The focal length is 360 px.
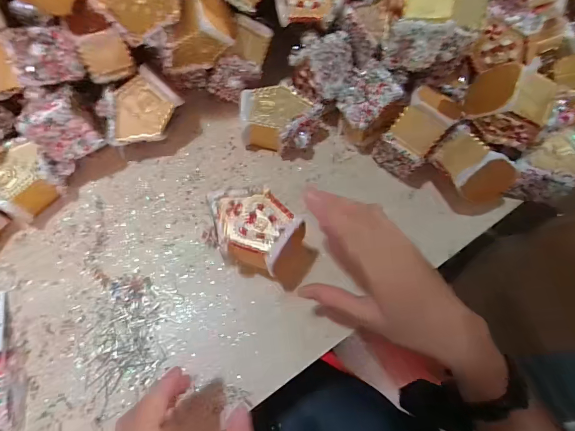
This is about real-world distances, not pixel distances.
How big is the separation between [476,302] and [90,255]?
0.426 meters

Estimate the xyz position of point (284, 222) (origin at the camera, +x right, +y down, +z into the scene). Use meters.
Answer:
(-0.003, 0.006, 0.285)

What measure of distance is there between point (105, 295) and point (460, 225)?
35.2 centimetres

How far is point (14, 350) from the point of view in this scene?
0.300 meters

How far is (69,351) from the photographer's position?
1.001 feet

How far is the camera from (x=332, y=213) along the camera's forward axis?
0.273m

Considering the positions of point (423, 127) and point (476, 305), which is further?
point (476, 305)

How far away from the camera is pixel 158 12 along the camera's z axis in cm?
29.2

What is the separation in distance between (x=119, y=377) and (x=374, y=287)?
0.745 ft

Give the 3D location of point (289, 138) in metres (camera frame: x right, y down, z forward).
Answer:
(0.002, -0.077, 0.360)

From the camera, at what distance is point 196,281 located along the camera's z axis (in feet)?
1.103

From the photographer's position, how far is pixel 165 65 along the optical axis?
34.9cm

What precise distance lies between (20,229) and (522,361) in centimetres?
52.6

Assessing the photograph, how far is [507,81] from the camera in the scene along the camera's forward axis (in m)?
0.308

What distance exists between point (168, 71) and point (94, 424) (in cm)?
32.6

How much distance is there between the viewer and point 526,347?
37.7 cm

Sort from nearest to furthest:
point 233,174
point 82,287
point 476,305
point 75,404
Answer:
point 75,404
point 82,287
point 233,174
point 476,305

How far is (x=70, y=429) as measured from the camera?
28.3 cm

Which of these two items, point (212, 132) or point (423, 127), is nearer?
point (423, 127)

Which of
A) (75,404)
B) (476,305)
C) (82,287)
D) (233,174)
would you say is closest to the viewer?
(75,404)

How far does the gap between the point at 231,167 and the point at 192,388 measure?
0.216 meters

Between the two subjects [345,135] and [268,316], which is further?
[345,135]

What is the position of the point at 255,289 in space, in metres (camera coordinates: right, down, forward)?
(-0.031, 0.070, 0.336)
